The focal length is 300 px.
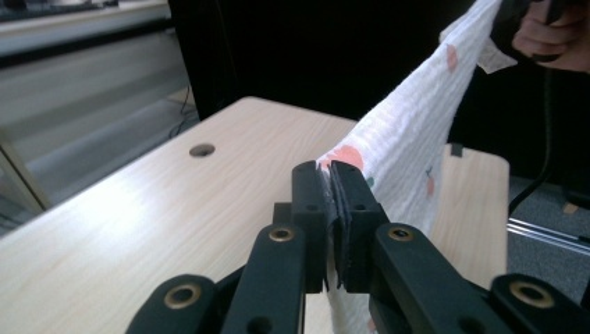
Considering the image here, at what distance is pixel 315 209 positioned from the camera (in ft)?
0.260

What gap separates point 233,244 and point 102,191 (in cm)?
25.8

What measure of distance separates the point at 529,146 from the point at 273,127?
1.015 m

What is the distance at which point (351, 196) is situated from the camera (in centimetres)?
8.3

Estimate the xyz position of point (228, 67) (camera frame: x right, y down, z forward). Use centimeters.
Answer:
(-30.2, -45.4, 137.2)

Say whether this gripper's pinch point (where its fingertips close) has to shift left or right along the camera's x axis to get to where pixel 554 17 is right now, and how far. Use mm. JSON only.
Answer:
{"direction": "right", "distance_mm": 228}

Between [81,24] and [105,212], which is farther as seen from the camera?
[81,24]

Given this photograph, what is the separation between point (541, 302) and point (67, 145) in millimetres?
1722

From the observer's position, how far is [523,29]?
0.308 metres

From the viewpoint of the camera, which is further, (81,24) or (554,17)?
(81,24)

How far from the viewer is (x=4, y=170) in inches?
46.91

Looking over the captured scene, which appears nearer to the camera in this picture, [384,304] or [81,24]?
[384,304]

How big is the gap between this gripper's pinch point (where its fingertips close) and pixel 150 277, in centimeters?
33.5

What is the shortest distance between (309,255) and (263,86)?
1.373m

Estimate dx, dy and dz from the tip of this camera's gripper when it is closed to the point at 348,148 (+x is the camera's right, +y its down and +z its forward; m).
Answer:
(0.011, -0.015, 0.001)

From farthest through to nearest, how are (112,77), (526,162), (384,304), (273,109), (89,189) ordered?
(112,77), (526,162), (273,109), (89,189), (384,304)

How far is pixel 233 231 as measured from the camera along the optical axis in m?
0.421

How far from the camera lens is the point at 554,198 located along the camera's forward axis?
57.56 inches

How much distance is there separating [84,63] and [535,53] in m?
1.615

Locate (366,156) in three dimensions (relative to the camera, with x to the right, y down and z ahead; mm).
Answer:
(26, -4, 112)

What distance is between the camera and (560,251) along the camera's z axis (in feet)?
4.011

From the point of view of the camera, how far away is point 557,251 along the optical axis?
1.223m

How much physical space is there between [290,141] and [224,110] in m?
0.211

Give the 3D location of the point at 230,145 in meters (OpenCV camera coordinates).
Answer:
(-0.129, -0.043, 0.599)

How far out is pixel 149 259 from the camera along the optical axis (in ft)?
1.261

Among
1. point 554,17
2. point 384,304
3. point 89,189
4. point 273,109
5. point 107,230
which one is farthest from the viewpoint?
point 273,109

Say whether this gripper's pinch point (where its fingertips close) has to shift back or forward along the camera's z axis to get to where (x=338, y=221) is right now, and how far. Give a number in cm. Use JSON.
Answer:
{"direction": "back", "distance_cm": 2.8}
